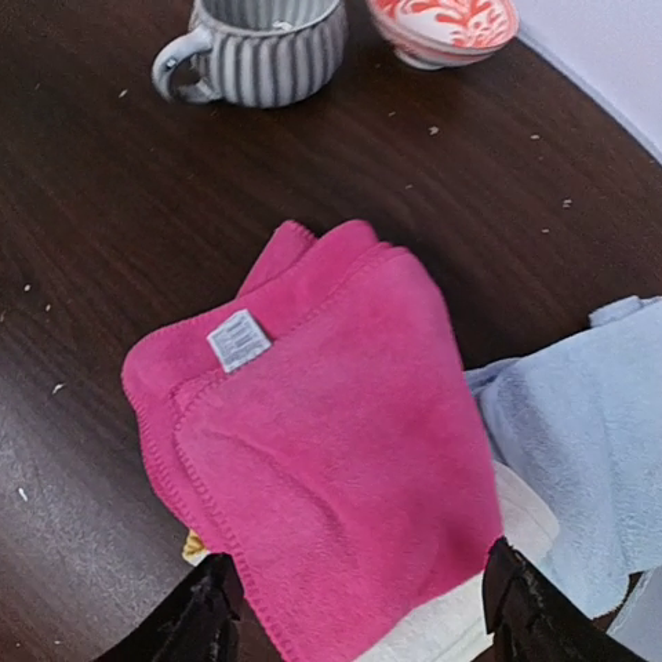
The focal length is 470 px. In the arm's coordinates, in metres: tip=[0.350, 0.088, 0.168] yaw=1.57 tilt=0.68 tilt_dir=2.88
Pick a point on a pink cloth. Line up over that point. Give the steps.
Pink cloth: at (330, 462)
Spot straight below the gripper: (323, 520)
Error right in the picture ≈ 0.003 m
Error up in the picture ≈ 0.023 m
Picture right, in the arm's axes = (cos(yaw), sin(yaw)) = (cos(1.57), sin(1.57)) = (0.001, 1.000)
Picture up, in the arm's axes = (-sin(yaw), cos(yaw)) = (-1.000, 0.001)
Move = error right · picture right + error up · picture up = 0.003 · (0.001, 1.000) + 0.023 · (-1.000, 0.001) = (-0.023, 0.003) m
Target = tip + move = (0.350, 0.088) + (-0.023, 0.003) = (0.327, 0.091) m
Distance to move = √((-0.023)² + 0.003²) = 0.023 m
Already lined up (within 0.02 m)? 0.023 ≥ 0.02, so no
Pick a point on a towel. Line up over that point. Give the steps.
Towel: at (590, 417)
Spot straight below the gripper: (323, 520)
Error right in the picture ≈ 0.162 m
Error up in the picture ≈ 0.037 m
Picture right, in the arm's axes = (cos(yaw), sin(yaw)) = (cos(1.57), sin(1.57)) = (0.001, 1.000)
Picture up, in the arm's axes = (-sin(yaw), cos(yaw)) = (-1.000, 0.001)
Move = error right · picture right + error up · picture up = 0.162 · (0.001, 1.000) + 0.037 · (-1.000, 0.001) = (-0.037, 0.162) m
Target = tip + move = (0.350, 0.088) + (-0.037, 0.162) = (0.313, 0.250) m
Distance to move = √((-0.037)² + 0.162²) = 0.166 m
Already lined up (within 0.02 m)? 0.166 ≥ 0.02, so no
